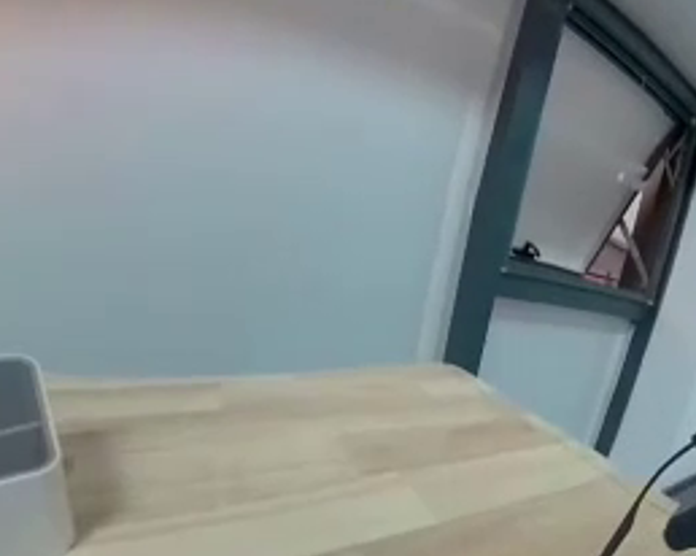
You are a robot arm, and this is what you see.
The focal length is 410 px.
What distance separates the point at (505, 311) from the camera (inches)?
Around 45.6 in
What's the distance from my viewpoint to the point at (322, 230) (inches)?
Around 38.2 in
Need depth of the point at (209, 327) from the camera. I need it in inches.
Around 36.1 in
